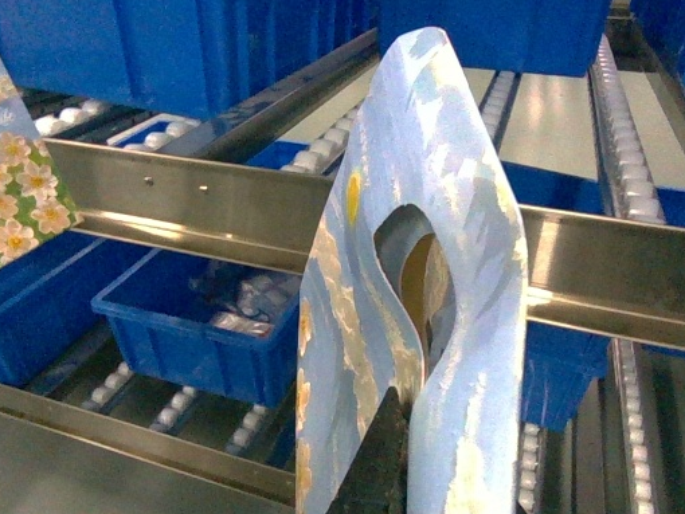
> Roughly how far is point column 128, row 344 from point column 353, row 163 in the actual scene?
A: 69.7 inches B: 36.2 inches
B
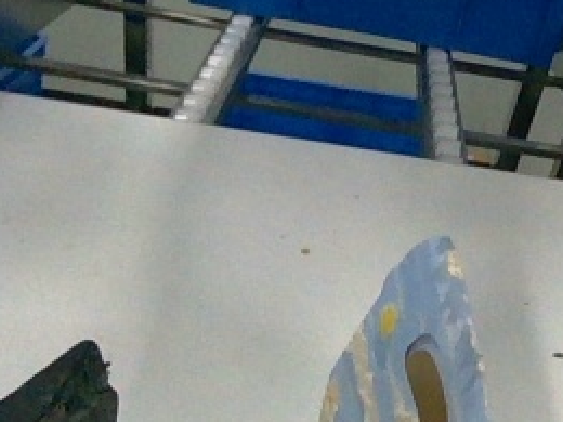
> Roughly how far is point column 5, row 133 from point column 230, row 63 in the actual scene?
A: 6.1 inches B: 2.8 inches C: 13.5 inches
C
